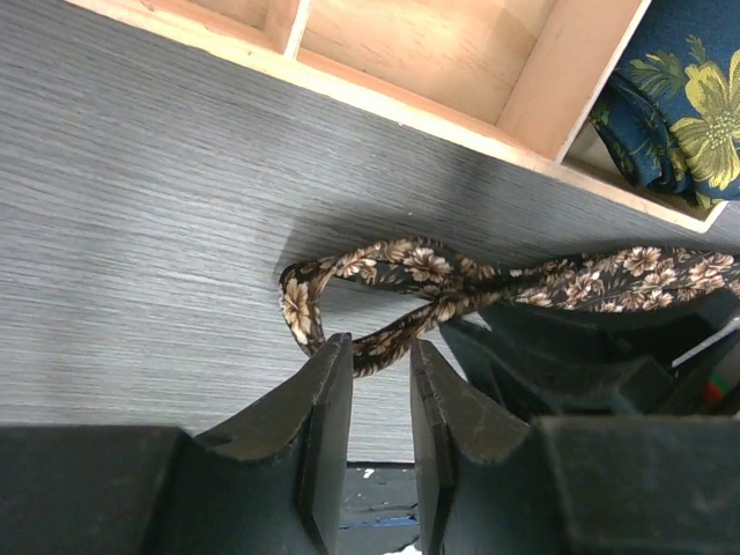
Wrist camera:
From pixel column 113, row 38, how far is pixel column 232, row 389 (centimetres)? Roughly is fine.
~17 cm
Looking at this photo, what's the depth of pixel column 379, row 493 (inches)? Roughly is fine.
~15 in
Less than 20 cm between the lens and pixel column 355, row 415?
No
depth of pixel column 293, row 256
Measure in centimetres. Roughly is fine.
~24 cm
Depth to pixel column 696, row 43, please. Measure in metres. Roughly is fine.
~0.17 m
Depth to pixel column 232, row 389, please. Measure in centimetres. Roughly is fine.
~27 cm
